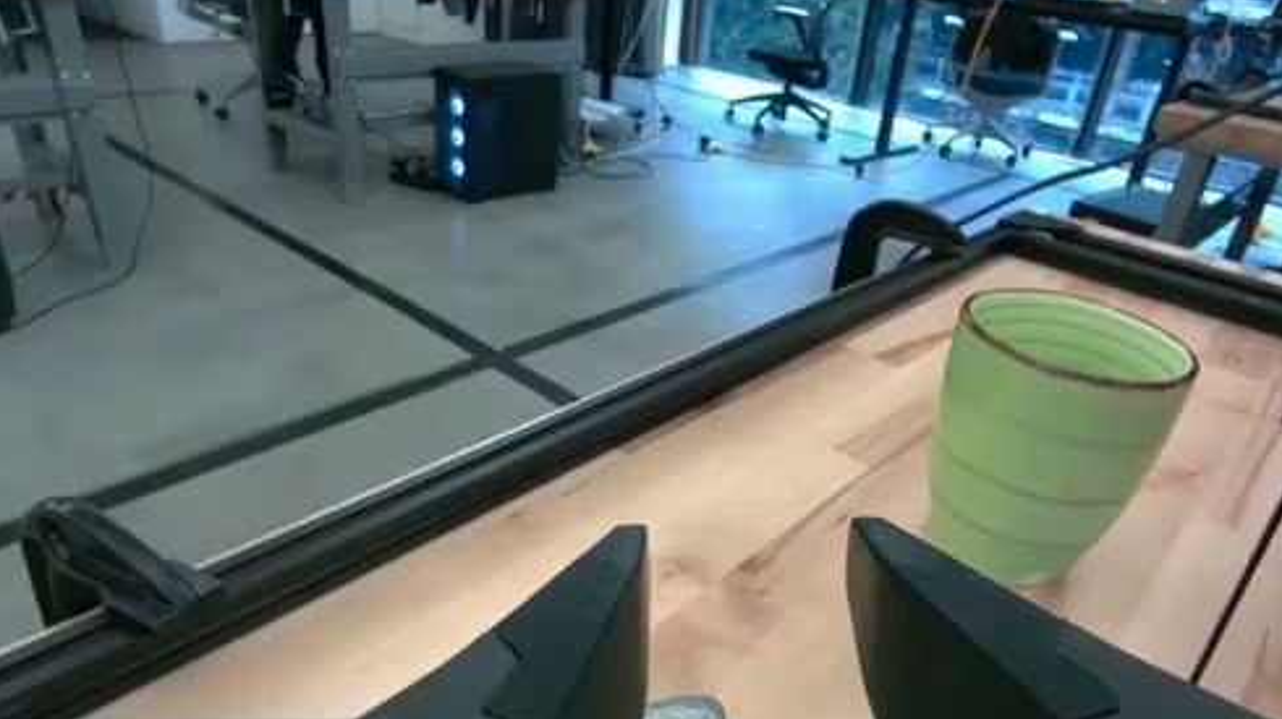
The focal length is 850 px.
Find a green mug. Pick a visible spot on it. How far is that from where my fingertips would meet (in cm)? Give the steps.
Where the fingertips would meet: pixel (746, 559), depth ≈ 11.0 cm
Green mug: pixel (1068, 377), depth ≈ 29.7 cm
Forward = object depth - fingertip depth = 29.7 - 11.0 = 18.7 cm
Right of the fingertips ≈ 13.1 cm
Down from the fingertips ≈ -3.1 cm
Distance = √(forward² + right² + down²) = √(18.7² + 13.1² + (-3.1)²) = 23.0 cm
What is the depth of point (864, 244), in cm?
72.1
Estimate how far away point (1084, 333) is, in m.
0.352
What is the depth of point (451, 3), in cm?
356.9
